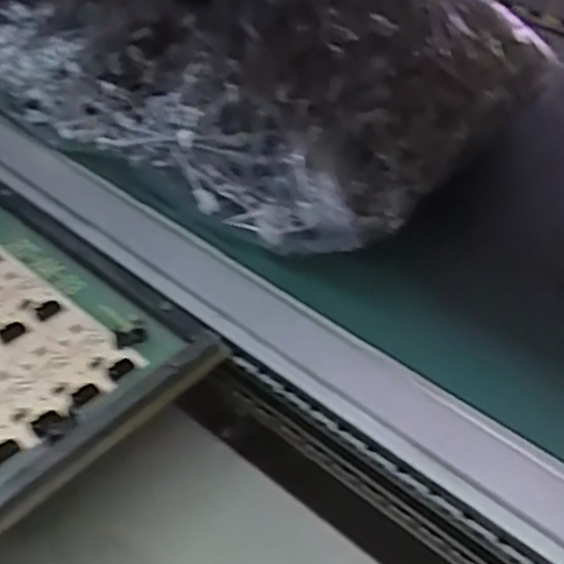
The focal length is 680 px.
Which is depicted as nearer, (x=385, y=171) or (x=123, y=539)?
(x=123, y=539)

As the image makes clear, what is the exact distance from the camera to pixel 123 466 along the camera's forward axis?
45.3cm

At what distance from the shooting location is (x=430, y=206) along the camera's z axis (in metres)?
0.489

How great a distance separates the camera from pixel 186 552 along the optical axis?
1.345ft

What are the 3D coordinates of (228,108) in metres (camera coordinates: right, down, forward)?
(-0.038, -0.122, 0.485)

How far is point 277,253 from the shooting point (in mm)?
450

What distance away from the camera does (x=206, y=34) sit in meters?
0.551

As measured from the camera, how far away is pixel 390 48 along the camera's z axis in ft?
1.524

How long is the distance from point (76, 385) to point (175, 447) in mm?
116

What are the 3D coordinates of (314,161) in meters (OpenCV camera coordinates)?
(0.022, -0.081, 0.462)

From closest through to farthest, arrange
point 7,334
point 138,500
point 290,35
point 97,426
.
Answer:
point 97,426, point 7,334, point 138,500, point 290,35

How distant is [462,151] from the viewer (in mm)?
489

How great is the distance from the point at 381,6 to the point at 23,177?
0.925ft

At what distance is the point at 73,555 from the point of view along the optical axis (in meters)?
0.399

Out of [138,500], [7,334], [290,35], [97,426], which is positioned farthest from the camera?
[290,35]

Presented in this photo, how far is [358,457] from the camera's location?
14.06 inches

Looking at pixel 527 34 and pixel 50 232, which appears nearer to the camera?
pixel 50 232

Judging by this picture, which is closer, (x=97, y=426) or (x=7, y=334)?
(x=97, y=426)

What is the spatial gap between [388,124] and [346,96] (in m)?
0.035

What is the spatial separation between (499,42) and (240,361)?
0.315m

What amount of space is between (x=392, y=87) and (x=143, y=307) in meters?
0.223

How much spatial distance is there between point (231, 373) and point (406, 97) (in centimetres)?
22.4

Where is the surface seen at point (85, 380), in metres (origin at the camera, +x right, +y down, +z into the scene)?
(-0.108, 0.054, 0.374)
